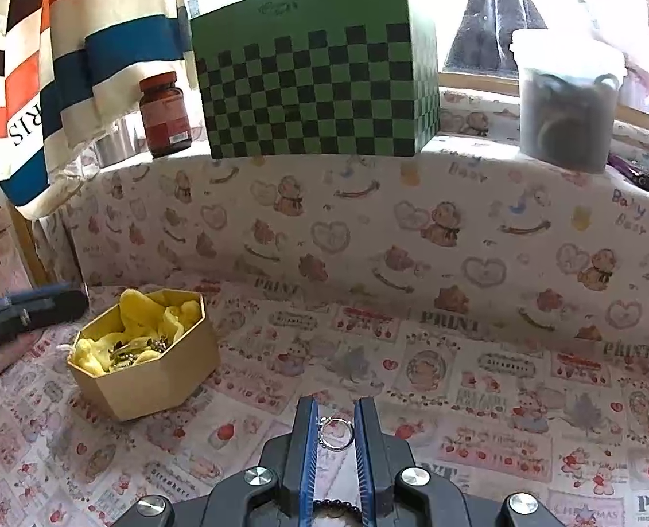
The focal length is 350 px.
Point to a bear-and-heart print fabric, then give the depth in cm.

column 451, row 235, 25.8 cm

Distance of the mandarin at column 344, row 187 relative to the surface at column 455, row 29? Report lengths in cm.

I can't spot any mandarin.

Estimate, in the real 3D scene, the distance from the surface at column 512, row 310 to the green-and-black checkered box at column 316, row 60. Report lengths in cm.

24.3 cm

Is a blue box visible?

no

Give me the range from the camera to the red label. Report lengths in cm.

35.4 cm

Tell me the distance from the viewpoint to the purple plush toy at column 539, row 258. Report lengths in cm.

There isn't a purple plush toy in this view.

